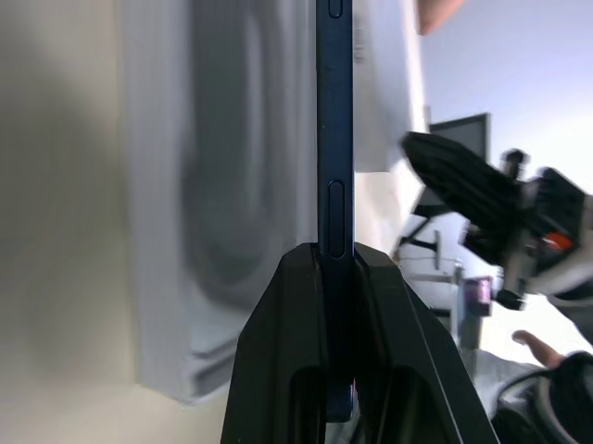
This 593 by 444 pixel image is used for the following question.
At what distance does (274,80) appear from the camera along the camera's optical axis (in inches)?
6.21

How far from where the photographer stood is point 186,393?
0.12 m

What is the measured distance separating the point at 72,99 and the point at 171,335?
0.07 metres

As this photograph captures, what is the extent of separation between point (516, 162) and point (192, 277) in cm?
21.2

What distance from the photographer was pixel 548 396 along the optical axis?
280mm

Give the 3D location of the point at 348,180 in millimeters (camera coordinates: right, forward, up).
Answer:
(12, 82, 10)

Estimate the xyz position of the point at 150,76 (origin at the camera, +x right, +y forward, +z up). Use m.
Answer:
(-0.042, 0.104, 0.042)

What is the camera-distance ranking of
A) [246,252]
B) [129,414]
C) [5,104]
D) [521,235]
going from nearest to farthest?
[5,104], [129,414], [246,252], [521,235]

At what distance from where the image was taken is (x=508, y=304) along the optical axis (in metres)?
0.20

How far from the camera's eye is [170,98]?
4.27 inches

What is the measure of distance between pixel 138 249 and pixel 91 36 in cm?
5.7

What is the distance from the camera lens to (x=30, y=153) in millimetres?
80

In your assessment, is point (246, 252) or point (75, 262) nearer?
point (75, 262)

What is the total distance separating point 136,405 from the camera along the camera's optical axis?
10.8 centimetres

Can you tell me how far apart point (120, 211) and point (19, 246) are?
2.6 centimetres

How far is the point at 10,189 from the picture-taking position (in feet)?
0.25

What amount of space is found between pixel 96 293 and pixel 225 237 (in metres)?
0.05

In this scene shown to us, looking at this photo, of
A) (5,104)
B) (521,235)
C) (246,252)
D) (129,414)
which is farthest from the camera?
(521,235)

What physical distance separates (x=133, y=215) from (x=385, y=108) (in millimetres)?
193

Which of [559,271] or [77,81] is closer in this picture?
[77,81]

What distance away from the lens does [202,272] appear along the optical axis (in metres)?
0.12

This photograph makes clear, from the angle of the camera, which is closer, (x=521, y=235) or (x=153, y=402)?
(x=153, y=402)

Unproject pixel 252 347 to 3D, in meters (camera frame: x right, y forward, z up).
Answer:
(-0.008, 0.063, -0.021)
